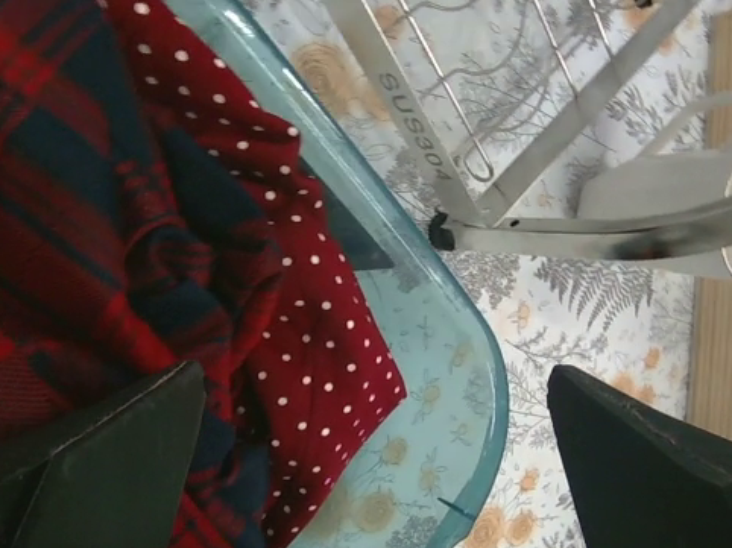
### If this photo were printed on thin paper and viewed from the front, which side would the white cup be on, right or left?
Right.

### Should someone who says the white cup appears right of the gripper in the wrist camera view be corrected?
No.

